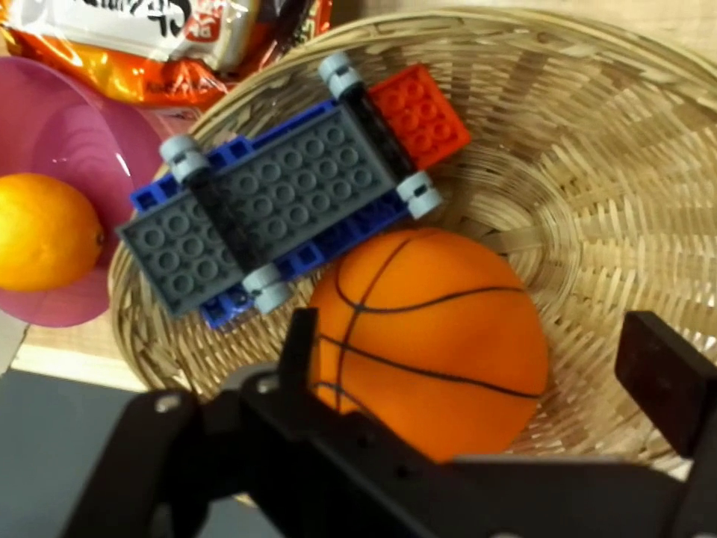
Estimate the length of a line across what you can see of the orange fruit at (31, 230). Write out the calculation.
Real size ≈ 5.4 cm
Edges: (31, 173), (31, 292)
Size in the image = 292 - 173 = 119 px
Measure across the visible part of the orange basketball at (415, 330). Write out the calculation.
Real size ≈ 8.2 cm
Edges: (318, 282), (543, 394)
Size in the image = sqrt((543 - 318)^2 + (394 - 282)^2) = 251 px
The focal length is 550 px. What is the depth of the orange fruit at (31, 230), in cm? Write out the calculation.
Depth = focal length * real size / size in the image = 550 * 5.4 / 119 = 25.0 cm
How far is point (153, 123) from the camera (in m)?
0.258
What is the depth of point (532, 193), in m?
0.215
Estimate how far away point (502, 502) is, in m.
0.076
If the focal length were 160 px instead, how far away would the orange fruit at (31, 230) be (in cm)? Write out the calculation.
Depth = focal length * real size / size in the image = 160 * 5.4 / 119 = 7.3 cm
